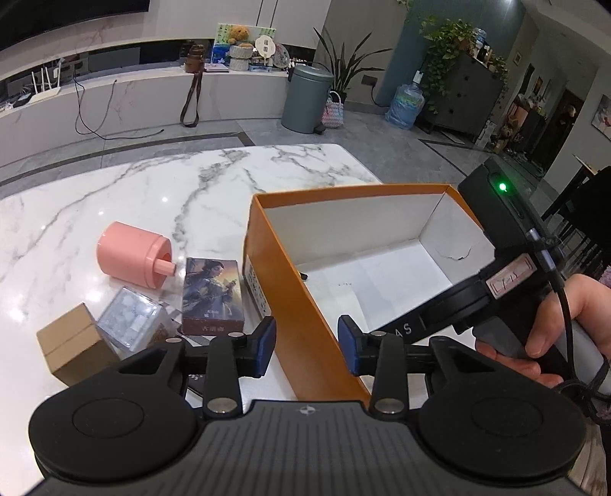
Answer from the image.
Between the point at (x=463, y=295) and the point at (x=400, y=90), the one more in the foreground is the point at (x=463, y=295).
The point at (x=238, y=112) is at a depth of 154.1 centimetres.
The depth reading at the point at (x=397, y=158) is 174.7 centimetres.
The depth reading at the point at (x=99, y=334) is 17.3 centimetres.
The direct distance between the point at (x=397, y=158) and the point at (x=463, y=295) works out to 180.6 centimetres.
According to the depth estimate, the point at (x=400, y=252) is 41.2 centimetres from the camera.
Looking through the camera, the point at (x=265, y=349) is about 11.5 centimetres away.
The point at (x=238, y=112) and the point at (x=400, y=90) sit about 151.6 centimetres from each other.
